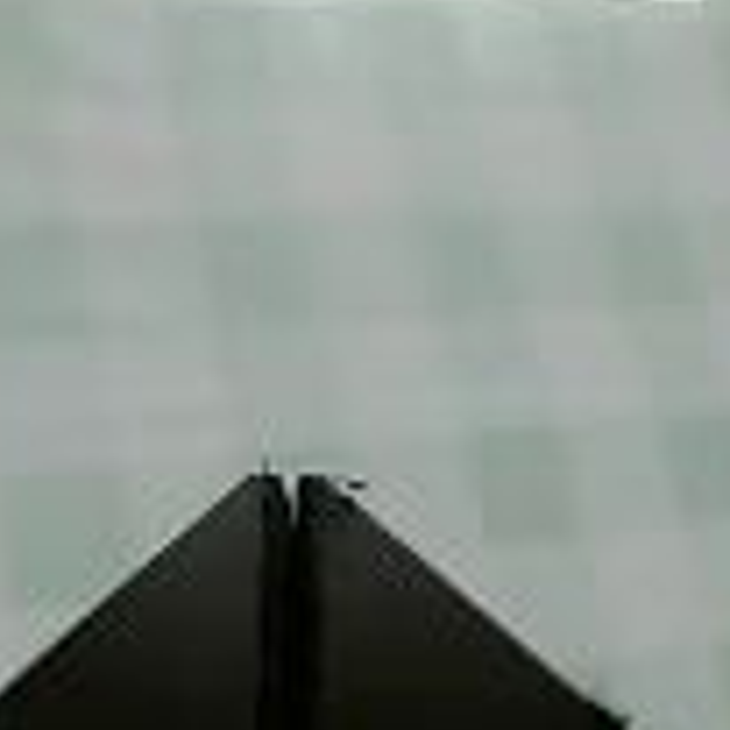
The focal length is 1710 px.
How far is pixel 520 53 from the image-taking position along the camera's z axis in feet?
2.026

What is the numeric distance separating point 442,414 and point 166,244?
104 millimetres

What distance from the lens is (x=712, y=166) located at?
64.1 centimetres

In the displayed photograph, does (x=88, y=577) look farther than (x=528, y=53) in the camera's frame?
No

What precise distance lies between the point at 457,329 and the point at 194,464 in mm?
108

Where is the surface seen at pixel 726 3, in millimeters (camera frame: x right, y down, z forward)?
(144, -144, 675)

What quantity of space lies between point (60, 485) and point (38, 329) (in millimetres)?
47

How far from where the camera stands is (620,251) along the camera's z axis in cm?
60.5

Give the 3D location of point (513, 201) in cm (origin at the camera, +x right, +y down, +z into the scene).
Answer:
(5.2, -5.7, 59.2)

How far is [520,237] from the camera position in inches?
23.14

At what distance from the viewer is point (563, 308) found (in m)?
0.585

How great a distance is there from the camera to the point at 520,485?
0.552 meters

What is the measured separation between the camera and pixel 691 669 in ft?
1.831

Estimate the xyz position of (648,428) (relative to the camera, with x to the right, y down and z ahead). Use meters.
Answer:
(0.096, 0.022, 0.584)

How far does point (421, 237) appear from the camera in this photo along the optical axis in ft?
1.866

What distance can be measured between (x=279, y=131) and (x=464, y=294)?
82 millimetres

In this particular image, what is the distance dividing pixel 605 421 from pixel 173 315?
0.508 feet

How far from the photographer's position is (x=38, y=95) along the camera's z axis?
0.523 metres

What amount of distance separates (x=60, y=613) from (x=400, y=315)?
153 millimetres

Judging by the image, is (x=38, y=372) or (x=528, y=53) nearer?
(x=38, y=372)
